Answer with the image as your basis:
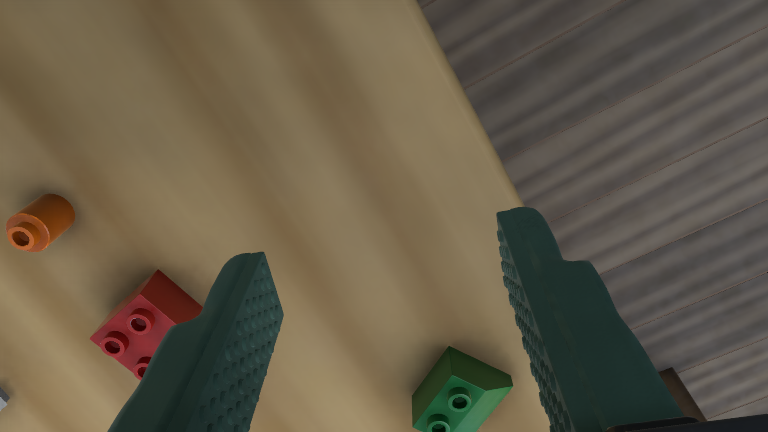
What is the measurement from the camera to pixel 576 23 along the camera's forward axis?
90.2 centimetres

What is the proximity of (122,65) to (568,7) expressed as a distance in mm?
818

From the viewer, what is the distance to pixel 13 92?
0.213 metres

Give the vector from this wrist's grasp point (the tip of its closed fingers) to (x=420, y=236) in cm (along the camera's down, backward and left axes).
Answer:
(-0.5, -8.1, -1.4)

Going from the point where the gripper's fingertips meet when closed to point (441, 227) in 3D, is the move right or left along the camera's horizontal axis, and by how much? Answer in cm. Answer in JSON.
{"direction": "right", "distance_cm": 2.2}

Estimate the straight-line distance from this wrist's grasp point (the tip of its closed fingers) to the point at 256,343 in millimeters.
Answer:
38

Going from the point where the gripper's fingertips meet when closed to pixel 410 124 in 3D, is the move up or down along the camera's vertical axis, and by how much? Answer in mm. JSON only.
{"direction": "up", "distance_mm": 45}

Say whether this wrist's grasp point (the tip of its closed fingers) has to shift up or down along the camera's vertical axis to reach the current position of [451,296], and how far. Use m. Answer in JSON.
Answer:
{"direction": "down", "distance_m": 0.020}

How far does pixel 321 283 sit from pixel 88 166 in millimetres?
99

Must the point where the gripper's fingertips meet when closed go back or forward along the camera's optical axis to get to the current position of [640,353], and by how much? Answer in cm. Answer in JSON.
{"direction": "back", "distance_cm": 6.2}

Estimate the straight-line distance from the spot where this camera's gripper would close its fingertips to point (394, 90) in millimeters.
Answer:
81

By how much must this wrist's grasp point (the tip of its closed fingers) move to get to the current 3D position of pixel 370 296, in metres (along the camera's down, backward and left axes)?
(0.020, -0.093, 0.006)

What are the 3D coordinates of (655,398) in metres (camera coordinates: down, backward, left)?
(0.025, -0.081, -0.037)

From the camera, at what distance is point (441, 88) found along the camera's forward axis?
209 millimetres

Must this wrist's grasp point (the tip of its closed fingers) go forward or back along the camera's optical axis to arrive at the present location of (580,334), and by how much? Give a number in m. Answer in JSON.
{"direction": "back", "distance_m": 0.056}

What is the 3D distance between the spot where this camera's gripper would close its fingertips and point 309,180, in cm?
8.2

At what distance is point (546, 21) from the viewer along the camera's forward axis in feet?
2.960

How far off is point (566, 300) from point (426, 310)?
145mm

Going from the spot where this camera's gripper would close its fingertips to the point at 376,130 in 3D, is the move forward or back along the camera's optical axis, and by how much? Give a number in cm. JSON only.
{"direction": "forward", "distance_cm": 6.4}

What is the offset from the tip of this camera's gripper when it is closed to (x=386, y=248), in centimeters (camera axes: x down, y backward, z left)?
(0.0, -8.3, -0.1)
